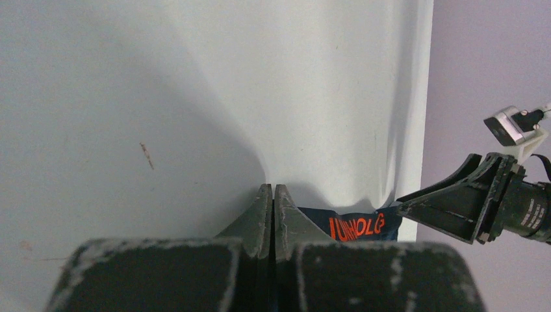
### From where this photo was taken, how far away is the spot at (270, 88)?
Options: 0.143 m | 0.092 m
0.143 m

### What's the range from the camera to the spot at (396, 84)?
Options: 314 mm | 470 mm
314 mm

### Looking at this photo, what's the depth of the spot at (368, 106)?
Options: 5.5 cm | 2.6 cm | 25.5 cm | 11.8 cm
25.5 cm

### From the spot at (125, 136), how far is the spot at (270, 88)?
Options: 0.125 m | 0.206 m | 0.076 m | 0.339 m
0.076 m

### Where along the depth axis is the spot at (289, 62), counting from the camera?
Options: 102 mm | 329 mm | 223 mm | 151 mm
151 mm

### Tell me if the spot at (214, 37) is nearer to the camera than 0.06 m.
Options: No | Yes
No

